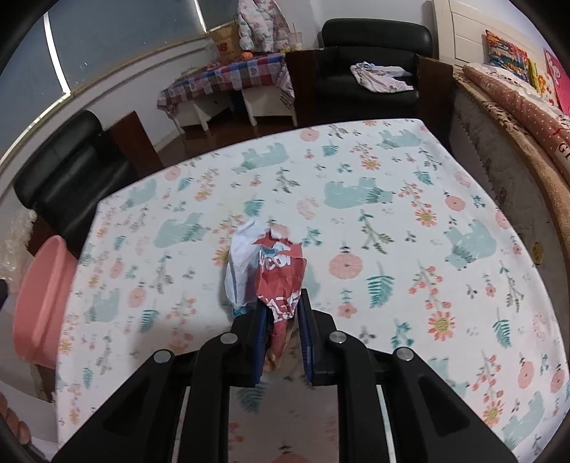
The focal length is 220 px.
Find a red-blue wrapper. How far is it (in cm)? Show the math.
Location: (281, 261)
Opposite edges: (279, 238), (284, 349)
Apparent span = √((284 - 279)² + (349 - 238)²) = 111 px
Actual span ≈ 6.2 cm
Depth = focal length · actual span / apparent span = 220 · 6.2 / 111 = 12.3 cm
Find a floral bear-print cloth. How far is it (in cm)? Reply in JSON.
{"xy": [414, 259], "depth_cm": 13.7}
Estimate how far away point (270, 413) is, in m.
0.10
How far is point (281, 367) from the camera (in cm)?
11.4
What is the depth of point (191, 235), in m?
0.19
